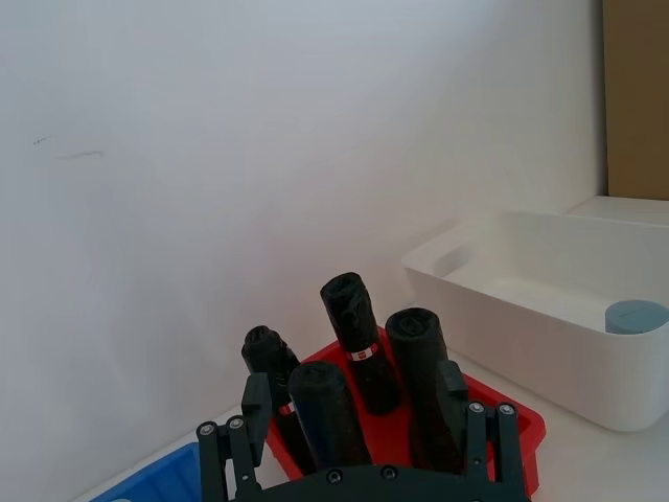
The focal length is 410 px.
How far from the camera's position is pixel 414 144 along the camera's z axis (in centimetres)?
60.7

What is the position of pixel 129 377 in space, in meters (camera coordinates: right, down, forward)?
(-0.235, 0.149, 0.463)

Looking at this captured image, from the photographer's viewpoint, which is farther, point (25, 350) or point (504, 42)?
point (504, 42)

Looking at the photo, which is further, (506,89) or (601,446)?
(506,89)

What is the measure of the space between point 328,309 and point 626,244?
34.6cm

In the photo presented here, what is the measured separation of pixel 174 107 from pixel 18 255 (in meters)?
0.214

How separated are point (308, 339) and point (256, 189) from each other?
0.720ft

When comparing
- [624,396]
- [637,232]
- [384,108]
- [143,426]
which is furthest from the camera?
[384,108]

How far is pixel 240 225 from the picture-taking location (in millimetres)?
502

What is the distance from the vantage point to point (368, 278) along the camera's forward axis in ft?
1.994

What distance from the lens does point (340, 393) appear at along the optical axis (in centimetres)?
27.8

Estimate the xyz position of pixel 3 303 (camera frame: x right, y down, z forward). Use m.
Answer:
(-0.324, 0.057, 0.397)

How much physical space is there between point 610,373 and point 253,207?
0.397 metres

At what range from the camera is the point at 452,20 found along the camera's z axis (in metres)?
0.602

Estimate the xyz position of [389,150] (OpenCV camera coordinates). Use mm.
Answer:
(75, -135, 587)

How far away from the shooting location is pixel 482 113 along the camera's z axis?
0.660m

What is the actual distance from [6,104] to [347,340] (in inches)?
15.27

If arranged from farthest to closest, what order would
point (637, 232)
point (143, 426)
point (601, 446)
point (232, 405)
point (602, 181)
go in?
point (602, 181) > point (232, 405) > point (143, 426) > point (637, 232) > point (601, 446)

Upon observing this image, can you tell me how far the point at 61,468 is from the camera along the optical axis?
1.452 ft

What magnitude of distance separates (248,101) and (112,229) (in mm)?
208

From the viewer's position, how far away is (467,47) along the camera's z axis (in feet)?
2.047

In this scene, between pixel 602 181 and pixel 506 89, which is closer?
pixel 506 89

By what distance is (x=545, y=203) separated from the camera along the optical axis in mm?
777
